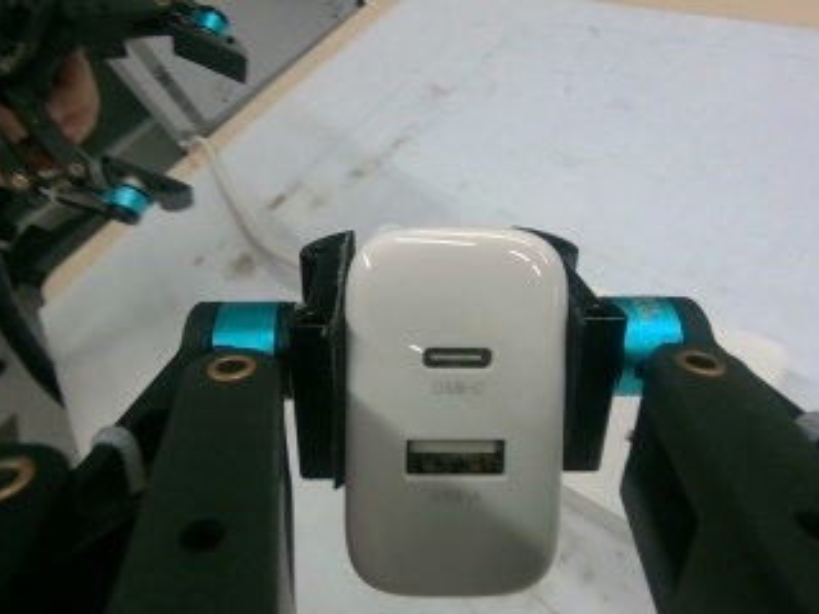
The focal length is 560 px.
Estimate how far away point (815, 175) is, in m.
0.266
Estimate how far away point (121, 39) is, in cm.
26.5
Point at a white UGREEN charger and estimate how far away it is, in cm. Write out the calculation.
Position in the image: (454, 308)
Edge pixels: (346, 411), (561, 411)
Apparent size = 561 - 346 = 215 px
True size ~ 3.3 cm
Distance = focal length * true size / apparent size = 560 * 3.3 / 215 = 8.6 cm
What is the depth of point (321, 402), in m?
0.087
